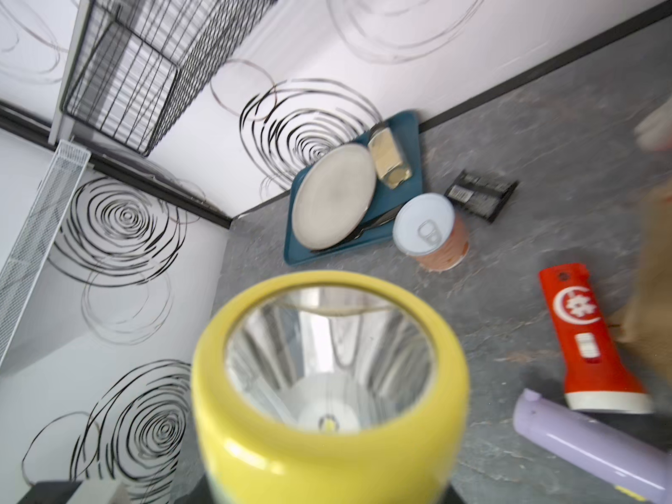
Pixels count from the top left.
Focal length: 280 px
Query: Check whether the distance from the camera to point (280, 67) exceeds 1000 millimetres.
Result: No
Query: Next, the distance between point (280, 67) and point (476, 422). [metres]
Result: approx 0.522 metres
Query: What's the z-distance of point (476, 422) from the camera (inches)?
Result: 11.9 inches from the camera.
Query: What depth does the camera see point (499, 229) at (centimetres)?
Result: The depth is 34.9 centimetres.
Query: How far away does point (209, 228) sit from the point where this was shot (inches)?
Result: Around 33.4 inches.
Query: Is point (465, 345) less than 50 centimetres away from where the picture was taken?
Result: Yes
